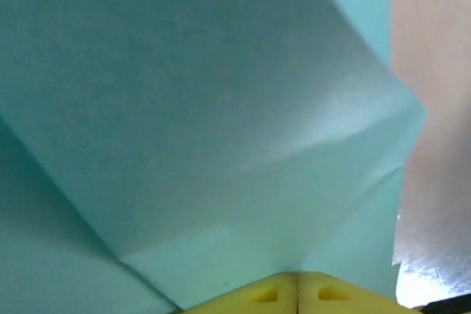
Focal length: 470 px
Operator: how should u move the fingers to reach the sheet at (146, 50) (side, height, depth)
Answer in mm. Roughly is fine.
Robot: Left: 19 mm / up: 55 mm / back: 15 mm.
